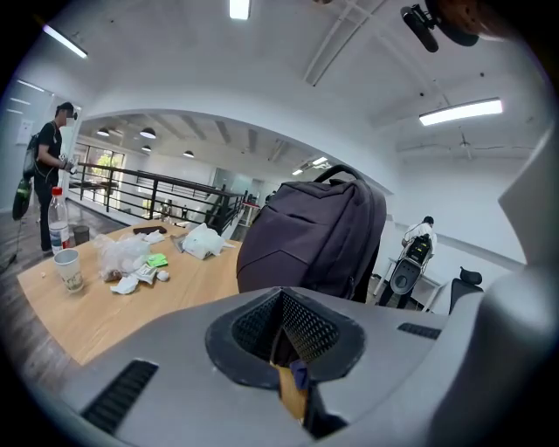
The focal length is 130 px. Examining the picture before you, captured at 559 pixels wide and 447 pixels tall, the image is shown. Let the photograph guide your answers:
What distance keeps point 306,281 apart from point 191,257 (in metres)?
0.515

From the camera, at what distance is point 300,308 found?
0.080 m

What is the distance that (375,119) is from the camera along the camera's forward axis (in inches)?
79.52

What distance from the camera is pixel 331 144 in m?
2.108

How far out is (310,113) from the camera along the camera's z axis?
190.4 centimetres

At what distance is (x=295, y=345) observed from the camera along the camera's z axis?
76 millimetres

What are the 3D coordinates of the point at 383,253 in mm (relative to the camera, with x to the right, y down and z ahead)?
(2520, 741, 2709)

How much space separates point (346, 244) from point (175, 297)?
423mm

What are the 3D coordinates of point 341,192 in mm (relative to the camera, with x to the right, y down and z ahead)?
(101, -52, 208)

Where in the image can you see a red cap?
(58, 191)

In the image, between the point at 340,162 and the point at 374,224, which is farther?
the point at 340,162

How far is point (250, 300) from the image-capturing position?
0.084 metres

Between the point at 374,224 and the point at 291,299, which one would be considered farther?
the point at 374,224

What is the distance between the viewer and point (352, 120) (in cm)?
204.3

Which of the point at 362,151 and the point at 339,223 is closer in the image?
the point at 339,223

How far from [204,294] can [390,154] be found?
3.930m

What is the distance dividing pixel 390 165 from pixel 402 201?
89.6 centimetres

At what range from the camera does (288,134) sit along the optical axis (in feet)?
6.381
